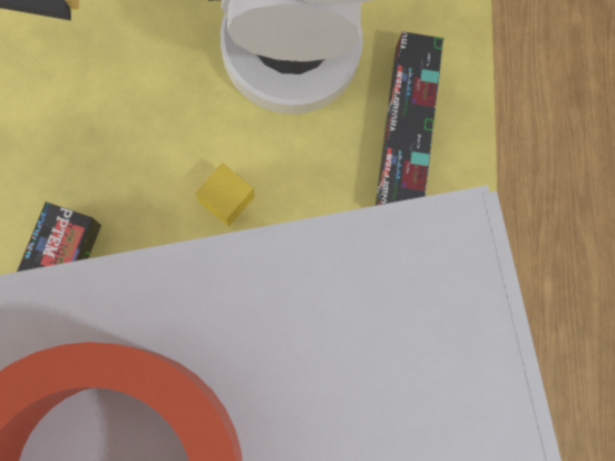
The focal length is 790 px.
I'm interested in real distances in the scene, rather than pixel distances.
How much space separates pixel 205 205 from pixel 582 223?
1094 millimetres

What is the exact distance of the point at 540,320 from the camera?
1.581m

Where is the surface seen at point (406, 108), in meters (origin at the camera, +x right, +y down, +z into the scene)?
(0.095, -0.117, 0.754)

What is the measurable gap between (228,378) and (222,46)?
0.500 m

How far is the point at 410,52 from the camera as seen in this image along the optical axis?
0.764 metres

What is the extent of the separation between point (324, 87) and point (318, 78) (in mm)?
11

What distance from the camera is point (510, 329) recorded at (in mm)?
341

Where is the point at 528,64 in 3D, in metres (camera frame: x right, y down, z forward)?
(0.474, -0.357, 1.678)

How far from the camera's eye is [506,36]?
5.535 feet

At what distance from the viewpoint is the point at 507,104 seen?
5.445 feet

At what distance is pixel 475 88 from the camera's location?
0.806 meters

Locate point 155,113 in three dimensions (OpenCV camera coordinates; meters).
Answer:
(-0.151, -0.117, 0.784)

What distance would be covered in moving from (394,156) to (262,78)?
148mm

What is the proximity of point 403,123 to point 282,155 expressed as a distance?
0.408 ft

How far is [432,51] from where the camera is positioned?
766 millimetres

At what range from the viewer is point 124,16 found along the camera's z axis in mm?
800

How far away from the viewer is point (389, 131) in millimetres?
750

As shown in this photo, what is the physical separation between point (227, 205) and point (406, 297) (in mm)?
411
